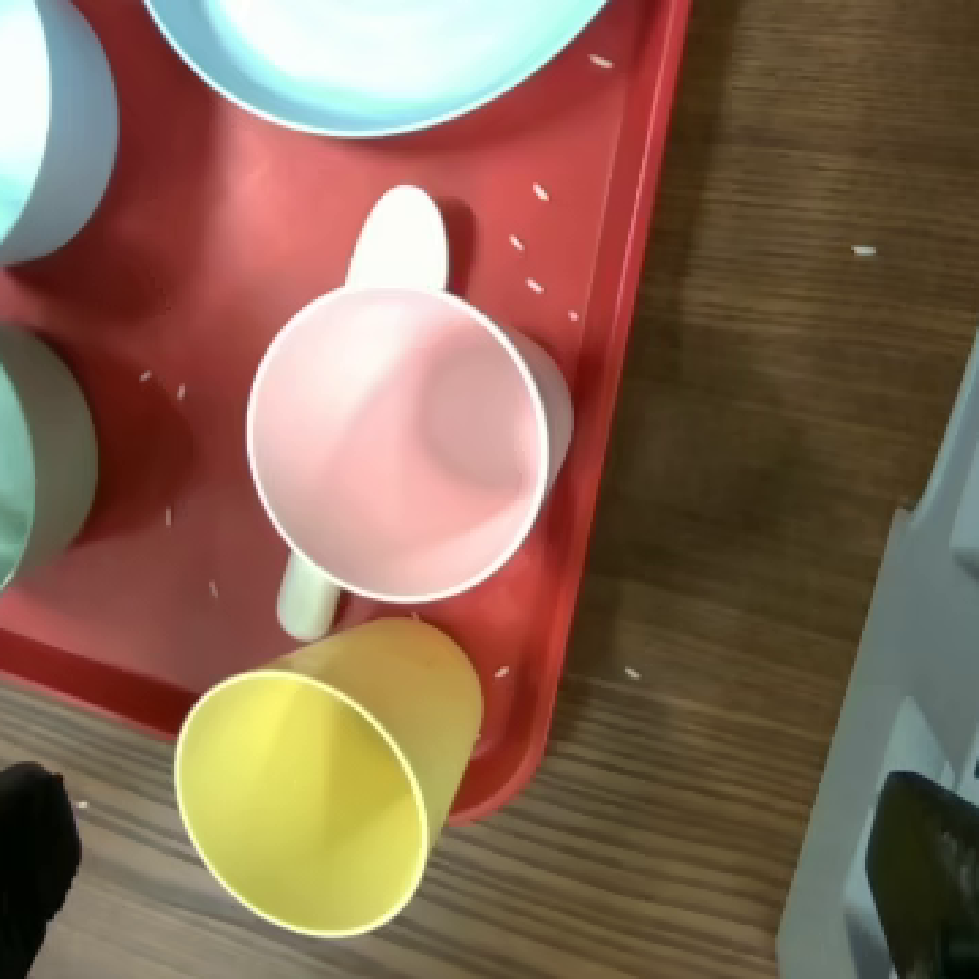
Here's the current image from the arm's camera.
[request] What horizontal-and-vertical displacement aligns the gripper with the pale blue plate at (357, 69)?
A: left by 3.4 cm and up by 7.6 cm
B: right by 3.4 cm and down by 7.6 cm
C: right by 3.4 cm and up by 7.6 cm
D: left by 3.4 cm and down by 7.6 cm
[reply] A: left by 3.4 cm and up by 7.6 cm
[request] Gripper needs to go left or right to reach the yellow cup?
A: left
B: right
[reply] A: left
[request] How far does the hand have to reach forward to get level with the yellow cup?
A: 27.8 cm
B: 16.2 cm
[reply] B: 16.2 cm
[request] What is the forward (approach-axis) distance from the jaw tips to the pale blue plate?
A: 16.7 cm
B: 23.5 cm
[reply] B: 23.5 cm
